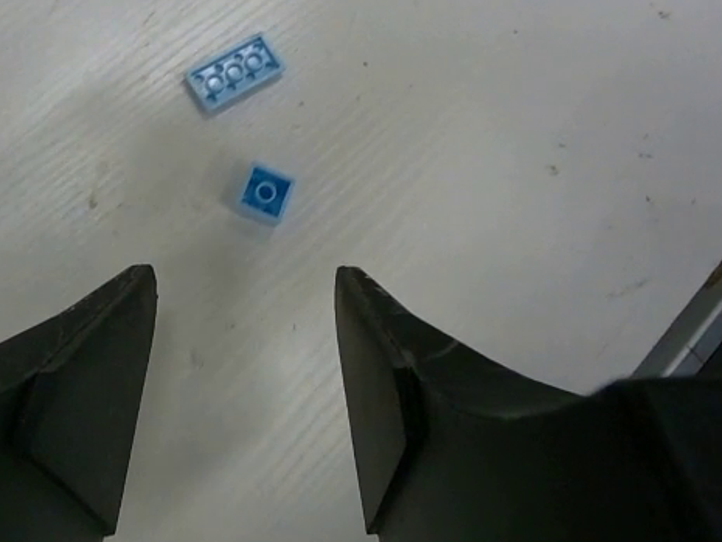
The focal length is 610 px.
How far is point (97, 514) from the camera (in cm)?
10.0
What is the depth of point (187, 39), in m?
0.210
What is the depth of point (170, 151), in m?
0.203
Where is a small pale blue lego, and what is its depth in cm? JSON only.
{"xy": [244, 69], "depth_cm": 20.9}
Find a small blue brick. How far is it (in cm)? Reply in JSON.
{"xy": [264, 198], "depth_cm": 20.4}
